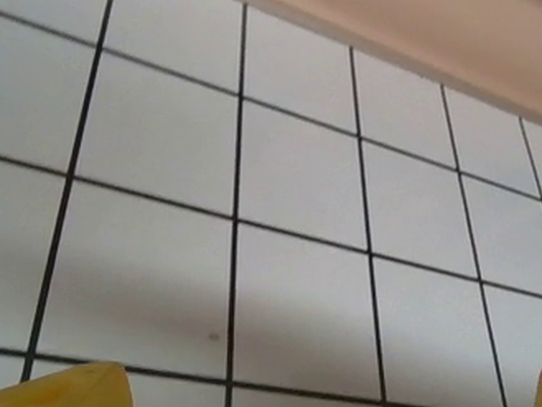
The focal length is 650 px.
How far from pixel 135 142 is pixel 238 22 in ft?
0.497

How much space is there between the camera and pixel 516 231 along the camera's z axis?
53.2 cm

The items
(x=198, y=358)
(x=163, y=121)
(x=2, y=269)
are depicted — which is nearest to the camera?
(x=2, y=269)

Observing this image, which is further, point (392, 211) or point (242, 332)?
point (392, 211)

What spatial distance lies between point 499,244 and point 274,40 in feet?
0.794

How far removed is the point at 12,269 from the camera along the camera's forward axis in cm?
32.9

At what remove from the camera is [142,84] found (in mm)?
422

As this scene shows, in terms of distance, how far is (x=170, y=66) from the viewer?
1.450ft

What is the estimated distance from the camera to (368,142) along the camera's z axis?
499mm

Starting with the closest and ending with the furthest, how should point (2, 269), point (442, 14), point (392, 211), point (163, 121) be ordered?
point (2, 269), point (163, 121), point (392, 211), point (442, 14)

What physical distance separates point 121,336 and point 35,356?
0.135ft

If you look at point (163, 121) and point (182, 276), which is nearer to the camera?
point (182, 276)

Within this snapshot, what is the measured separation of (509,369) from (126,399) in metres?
0.411

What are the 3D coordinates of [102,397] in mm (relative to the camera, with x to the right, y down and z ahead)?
(-21, 25, 88)

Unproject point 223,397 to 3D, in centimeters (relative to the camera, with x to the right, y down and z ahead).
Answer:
(-2.4, 10.0, 34.6)

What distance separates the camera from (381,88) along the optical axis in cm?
54.0

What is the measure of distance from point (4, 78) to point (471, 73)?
42.6 centimetres

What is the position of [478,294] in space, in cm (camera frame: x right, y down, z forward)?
(15.3, 6.6, 47.4)

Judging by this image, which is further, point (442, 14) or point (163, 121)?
point (442, 14)

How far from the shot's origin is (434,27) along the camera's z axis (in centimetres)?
57.8

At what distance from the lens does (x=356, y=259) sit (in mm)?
435

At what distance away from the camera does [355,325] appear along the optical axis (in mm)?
408
